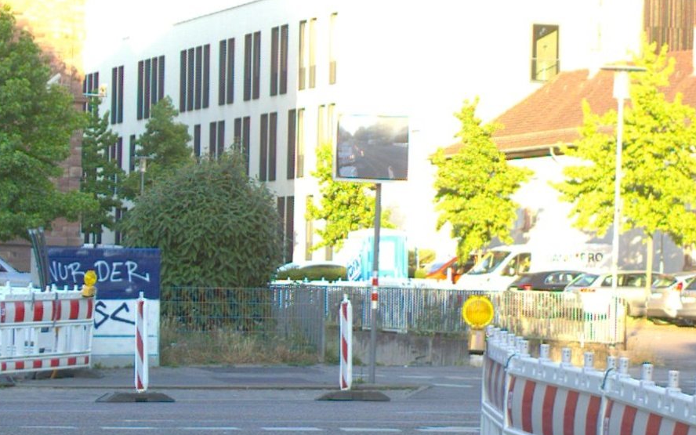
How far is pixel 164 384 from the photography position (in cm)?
3082

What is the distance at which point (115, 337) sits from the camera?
34.5 meters

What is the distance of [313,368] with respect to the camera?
37.8 m

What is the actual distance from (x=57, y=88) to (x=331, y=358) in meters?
29.4

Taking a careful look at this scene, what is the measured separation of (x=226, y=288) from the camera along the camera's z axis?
3918 centimetres

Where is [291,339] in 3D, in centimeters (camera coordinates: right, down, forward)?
(-82, 179, 3963)

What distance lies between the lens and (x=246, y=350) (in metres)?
37.7

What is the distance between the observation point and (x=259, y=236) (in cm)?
3918

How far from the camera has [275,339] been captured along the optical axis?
39776 mm

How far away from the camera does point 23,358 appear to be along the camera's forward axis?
32.6 m

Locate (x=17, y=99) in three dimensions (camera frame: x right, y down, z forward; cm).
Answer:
(-803, -284, 6516)

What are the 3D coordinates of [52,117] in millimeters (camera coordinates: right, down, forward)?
(-7336, -2460, 66615)

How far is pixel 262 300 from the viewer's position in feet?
130
